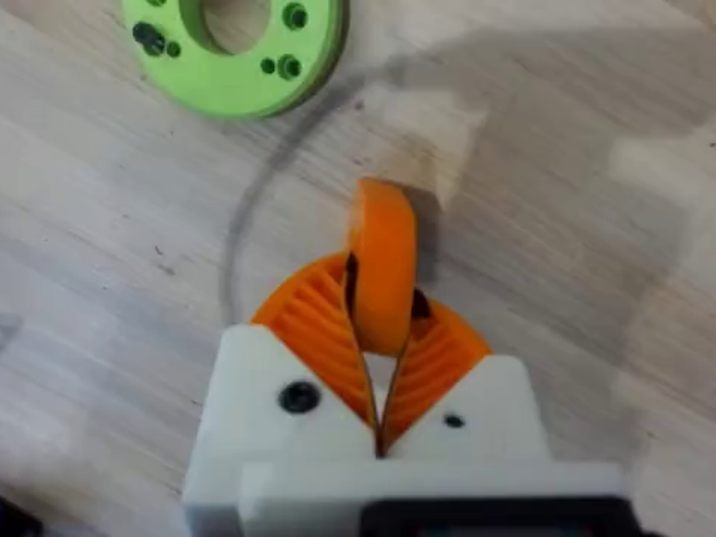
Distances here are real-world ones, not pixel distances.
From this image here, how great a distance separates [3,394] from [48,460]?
4.7 centimetres

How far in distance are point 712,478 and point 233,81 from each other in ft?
0.956

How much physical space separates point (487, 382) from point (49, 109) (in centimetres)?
23.4

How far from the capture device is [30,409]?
317mm

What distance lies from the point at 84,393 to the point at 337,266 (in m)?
0.200

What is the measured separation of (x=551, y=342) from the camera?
0.842 ft

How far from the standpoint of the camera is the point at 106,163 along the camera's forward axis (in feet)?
0.861

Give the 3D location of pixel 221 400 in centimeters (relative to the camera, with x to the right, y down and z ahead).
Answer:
(-3.4, 3.3, 14.0)

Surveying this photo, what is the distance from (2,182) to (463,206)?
226 mm

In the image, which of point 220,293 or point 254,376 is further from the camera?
point 220,293

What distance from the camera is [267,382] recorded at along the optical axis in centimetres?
14.5

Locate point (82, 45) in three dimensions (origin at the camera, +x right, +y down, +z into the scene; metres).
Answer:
(-0.124, -0.101, 0.247)

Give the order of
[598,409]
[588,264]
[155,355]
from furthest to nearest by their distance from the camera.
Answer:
[155,355] → [598,409] → [588,264]

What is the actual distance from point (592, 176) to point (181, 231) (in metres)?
0.191

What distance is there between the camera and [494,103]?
22.8 centimetres

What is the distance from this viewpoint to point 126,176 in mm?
263

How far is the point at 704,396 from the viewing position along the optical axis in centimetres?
25.3

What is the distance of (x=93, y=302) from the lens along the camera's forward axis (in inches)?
11.35

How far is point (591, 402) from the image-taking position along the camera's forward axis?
26.3cm

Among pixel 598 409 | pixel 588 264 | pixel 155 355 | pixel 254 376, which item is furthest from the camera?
pixel 155 355

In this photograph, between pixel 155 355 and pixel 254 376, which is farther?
pixel 155 355

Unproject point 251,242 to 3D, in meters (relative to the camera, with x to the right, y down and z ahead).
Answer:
(-0.051, -0.013, 0.264)

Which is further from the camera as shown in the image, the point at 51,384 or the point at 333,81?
the point at 51,384
